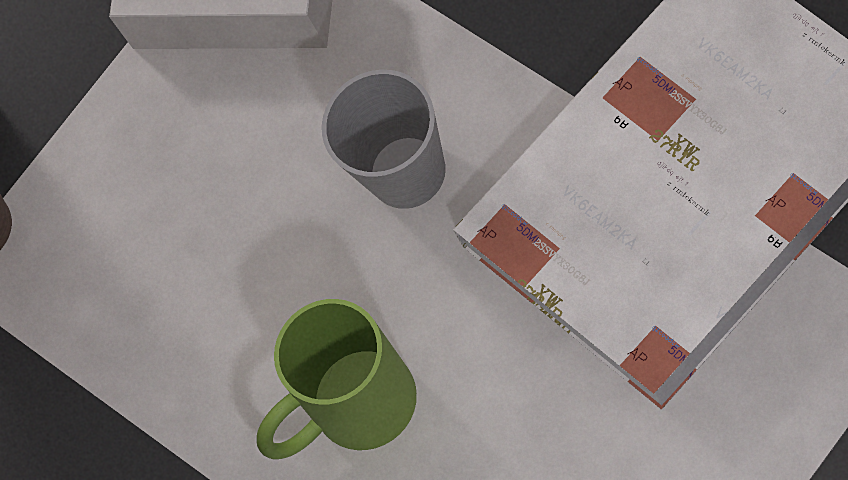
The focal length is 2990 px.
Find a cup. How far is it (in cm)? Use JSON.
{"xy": [386, 137], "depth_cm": 190.8}
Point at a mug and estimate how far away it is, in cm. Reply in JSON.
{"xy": [333, 368], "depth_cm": 186.8}
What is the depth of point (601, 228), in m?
1.831
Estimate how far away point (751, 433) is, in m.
1.797
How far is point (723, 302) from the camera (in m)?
1.797
